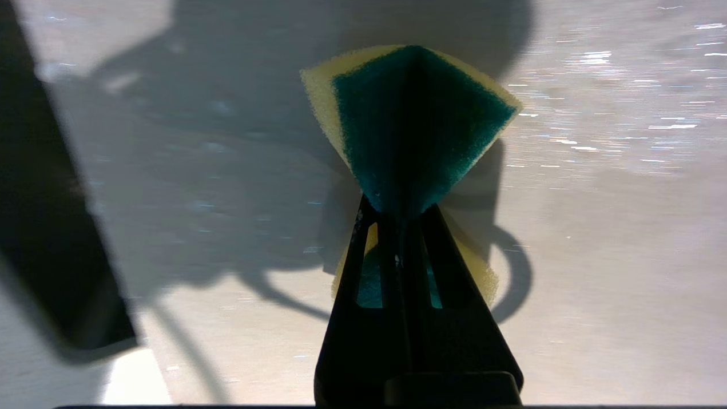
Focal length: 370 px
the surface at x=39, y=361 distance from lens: 23.6 cm
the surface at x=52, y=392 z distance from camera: 24.7 cm
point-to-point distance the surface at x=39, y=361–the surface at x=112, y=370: 4.2 cm
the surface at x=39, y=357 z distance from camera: 23.5 cm
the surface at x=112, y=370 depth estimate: 25.6 cm
